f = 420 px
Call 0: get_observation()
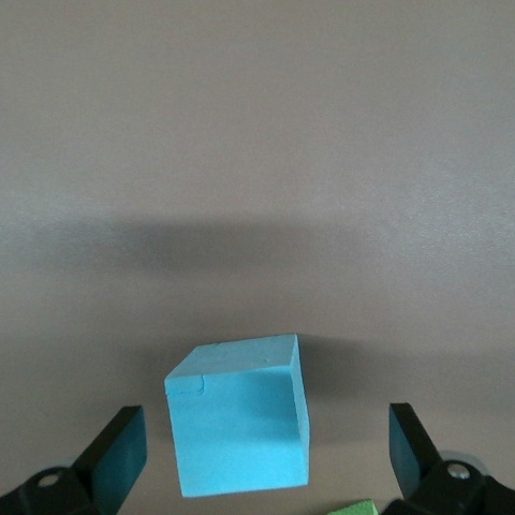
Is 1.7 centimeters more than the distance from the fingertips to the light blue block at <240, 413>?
no
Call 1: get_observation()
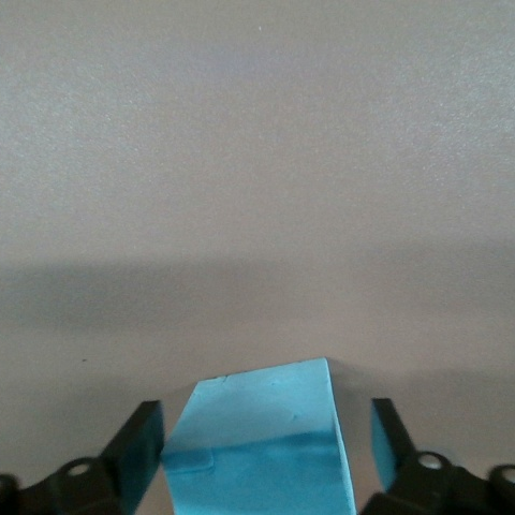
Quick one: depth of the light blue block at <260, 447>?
12.8 centimeters
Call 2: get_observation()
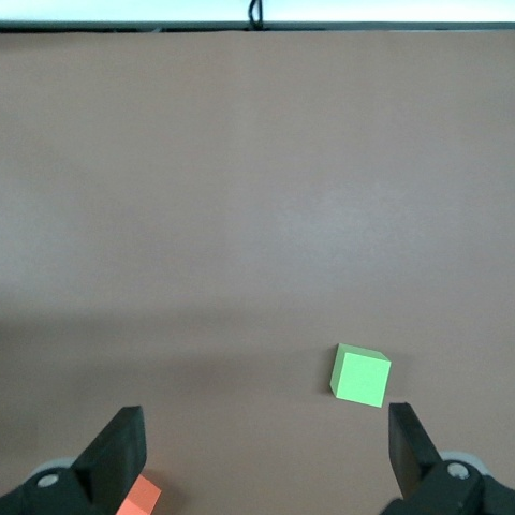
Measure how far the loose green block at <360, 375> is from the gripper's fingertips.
38.9 centimeters
